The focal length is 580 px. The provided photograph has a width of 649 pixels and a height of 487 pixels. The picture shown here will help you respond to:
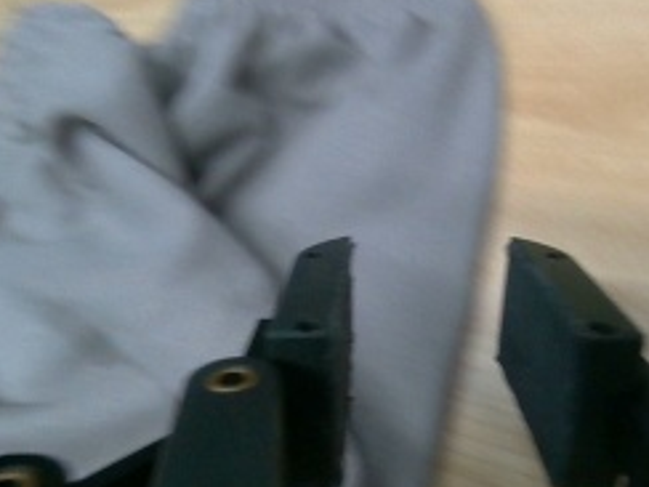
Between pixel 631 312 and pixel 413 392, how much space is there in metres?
0.056

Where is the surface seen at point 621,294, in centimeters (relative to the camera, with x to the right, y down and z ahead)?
(6.9, 1.2, 12.9)

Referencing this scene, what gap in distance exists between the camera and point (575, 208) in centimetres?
14.6

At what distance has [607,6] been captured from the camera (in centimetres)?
18.0

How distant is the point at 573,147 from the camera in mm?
156

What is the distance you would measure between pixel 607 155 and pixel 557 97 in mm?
28

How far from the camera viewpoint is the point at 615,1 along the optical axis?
18.0 cm

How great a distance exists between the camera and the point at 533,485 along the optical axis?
11.5cm

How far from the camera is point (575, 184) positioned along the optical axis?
15.0cm

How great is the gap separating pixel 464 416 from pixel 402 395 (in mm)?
18

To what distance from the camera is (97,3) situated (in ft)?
1.089

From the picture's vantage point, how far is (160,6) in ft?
0.986

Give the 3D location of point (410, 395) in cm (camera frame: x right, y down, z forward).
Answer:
(1.7, 3.0, 11.1)

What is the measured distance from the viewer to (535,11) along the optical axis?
192 mm

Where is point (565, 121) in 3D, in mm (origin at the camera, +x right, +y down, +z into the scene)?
(70, -35, 163)

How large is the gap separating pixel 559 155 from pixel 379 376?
0.084 m
